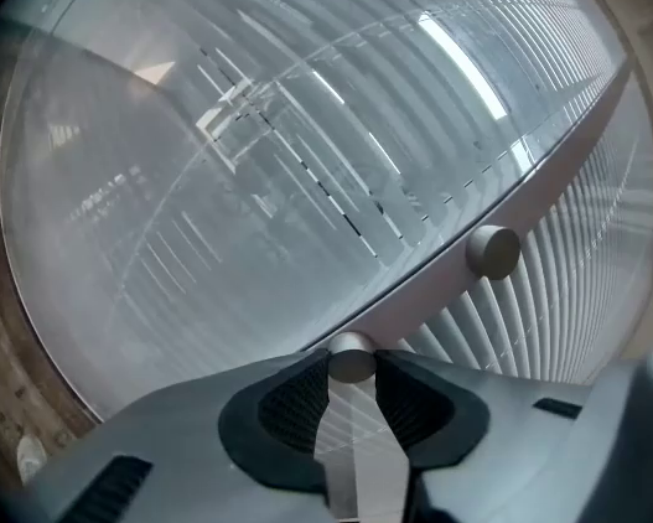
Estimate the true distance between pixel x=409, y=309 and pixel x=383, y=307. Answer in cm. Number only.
1.6
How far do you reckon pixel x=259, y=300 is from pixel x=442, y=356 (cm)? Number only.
15.6
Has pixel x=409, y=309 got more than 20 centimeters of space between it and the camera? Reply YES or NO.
NO
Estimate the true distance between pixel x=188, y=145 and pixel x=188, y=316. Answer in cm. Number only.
13.5
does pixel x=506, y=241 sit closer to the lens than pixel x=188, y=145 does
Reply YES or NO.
YES
